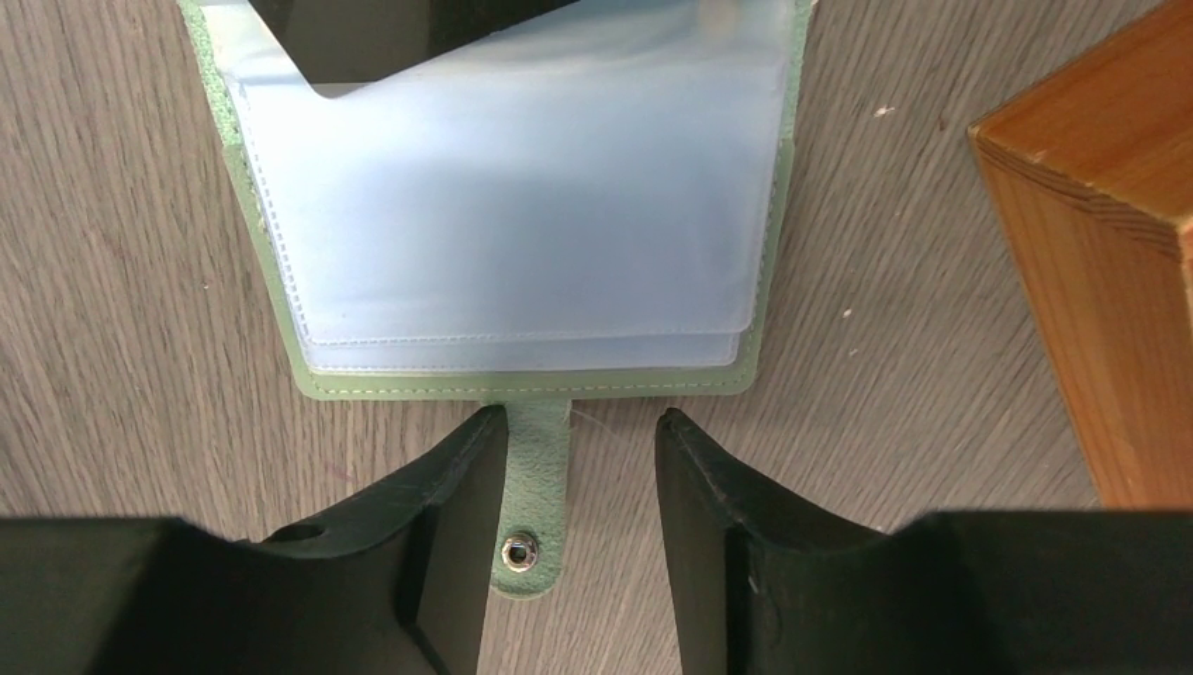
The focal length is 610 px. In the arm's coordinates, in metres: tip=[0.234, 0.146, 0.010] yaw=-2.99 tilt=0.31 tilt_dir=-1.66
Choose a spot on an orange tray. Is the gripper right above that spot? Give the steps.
Orange tray: pixel (1098, 324)
Going straight down, the gripper lands at: (576, 418)
Error right in the image ≈ 0.096 m
Error up in the image ≈ 0.038 m
Image right, in the arm's axes = (cos(yaw), sin(yaw)) = (cos(-2.99), sin(-2.99)) = (-0.989, -0.151)
Image up, in the arm's axes = (-sin(yaw), cos(yaw)) = (0.151, -0.989)
Move = error right * image right + error up * image up = 0.096 * (-0.989, -0.151) + 0.038 * (0.151, -0.989) = (-0.089, -0.052) m
Target = tip + move = (0.234, 0.146) + (-0.089, -0.052) = (0.145, 0.094) m
Distance to move = sqrt((-0.089)^2 + (-0.052)^2) = 0.103 m
Lined up (within 0.02 m)? 0.103 >= 0.02, so no
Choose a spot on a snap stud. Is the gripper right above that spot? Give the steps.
Snap stud: pixel (522, 551)
Going straight down, the gripper lands at: (576, 418)
Error right in the image ≈ -0.015 m
Error up in the image ≈ -0.032 m
Image right, in the arm's axes = (cos(yaw), sin(yaw)) = (cos(-2.99), sin(-2.99)) = (-0.989, -0.151)
Image up, in the arm's axes = (-sin(yaw), cos(yaw)) = (0.151, -0.989)
Move = error right * image right + error up * image up = -0.015 * (-0.989, -0.151) + (-0.032) * (0.151, -0.989) = (0.010, 0.034) m
Target = tip + move = (0.234, 0.146) + (0.010, 0.034) = (0.244, 0.180) m
Distance to move = sqrt(0.010^2 + 0.034^2) = 0.035 m
Lined up (within 0.02 m)? 0.035 >= 0.02, so no
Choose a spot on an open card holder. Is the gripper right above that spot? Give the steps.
Open card holder: pixel (422, 386)
Going straight down, the gripper lands at: (576, 418)
Error right in the image ≈ -0.035 m
Error up in the image ≈ 0.014 m
Image right, in the arm's axes = (cos(yaw), sin(yaw)) = (cos(-2.99), sin(-2.99)) = (-0.989, -0.151)
Image up, in the arm's axes = (-sin(yaw), cos(yaw)) = (0.151, -0.989)
Move = error right * image right + error up * image up = -0.035 * (-0.989, -0.151) + 0.014 * (0.151, -0.989) = (0.037, -0.009) m
Target = tip + move = (0.234, 0.146) + (0.037, -0.009) = (0.271, 0.137) m
Distance to move = sqrt(0.037^2 + (-0.009)^2) = 0.038 m
Lined up (within 0.02 m)? 0.038 >= 0.02, so no
